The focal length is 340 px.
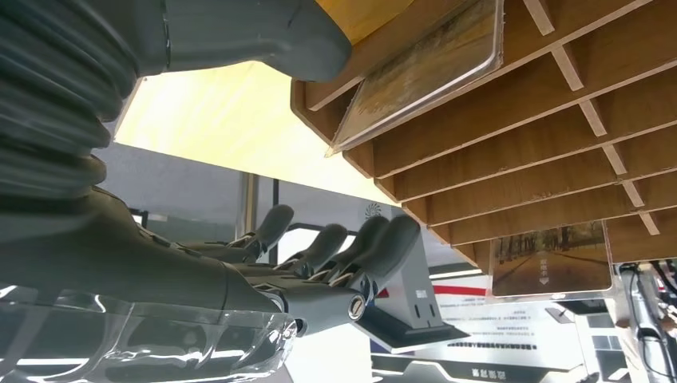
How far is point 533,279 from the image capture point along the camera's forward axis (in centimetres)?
17.5

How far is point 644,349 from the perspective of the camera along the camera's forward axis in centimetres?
144.7

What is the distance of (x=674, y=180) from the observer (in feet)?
0.499

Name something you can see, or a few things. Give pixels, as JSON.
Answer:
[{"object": "card", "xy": [419, 76]}]

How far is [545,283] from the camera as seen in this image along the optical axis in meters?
0.169

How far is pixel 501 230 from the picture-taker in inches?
7.87
